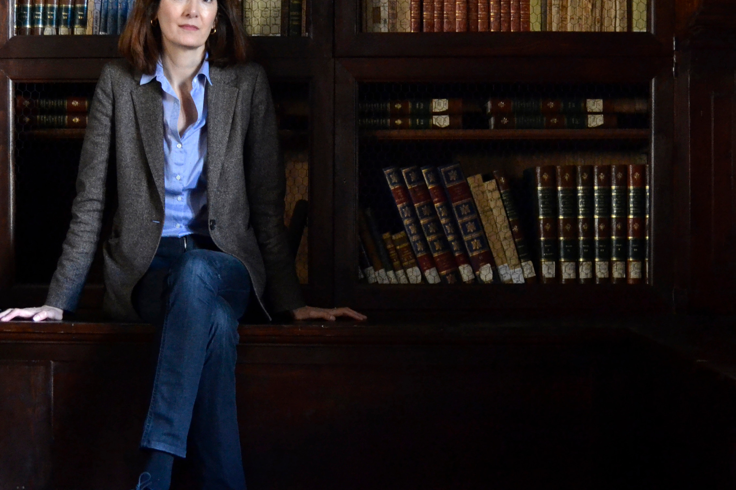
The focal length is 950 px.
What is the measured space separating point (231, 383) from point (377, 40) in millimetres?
1051

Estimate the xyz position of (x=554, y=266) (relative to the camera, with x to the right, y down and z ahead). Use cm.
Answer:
(51, 6, 261)

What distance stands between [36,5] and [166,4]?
54cm

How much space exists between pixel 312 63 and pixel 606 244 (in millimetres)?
938

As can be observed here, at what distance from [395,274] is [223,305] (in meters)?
0.73

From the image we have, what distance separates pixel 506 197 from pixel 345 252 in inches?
18.6

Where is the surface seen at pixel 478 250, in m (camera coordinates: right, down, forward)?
(0.30, 0.01, 2.62)

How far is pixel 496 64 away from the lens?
8.39ft

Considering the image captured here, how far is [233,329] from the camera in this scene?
2007 millimetres

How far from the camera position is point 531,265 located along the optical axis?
8.62ft

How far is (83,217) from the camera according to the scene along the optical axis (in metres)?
2.27

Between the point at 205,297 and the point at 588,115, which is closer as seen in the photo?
the point at 205,297

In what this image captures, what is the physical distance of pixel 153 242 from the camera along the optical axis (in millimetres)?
2238

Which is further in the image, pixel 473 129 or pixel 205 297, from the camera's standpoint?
pixel 473 129

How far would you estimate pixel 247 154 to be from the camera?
7.83 feet

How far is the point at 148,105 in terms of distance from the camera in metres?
2.30

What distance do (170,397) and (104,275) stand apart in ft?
1.86

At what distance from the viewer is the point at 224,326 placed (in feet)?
6.49

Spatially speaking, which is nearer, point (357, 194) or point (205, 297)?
point (205, 297)

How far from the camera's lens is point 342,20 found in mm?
2554

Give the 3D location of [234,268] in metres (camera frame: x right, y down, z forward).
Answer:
(-0.30, 0.05, 2.17)
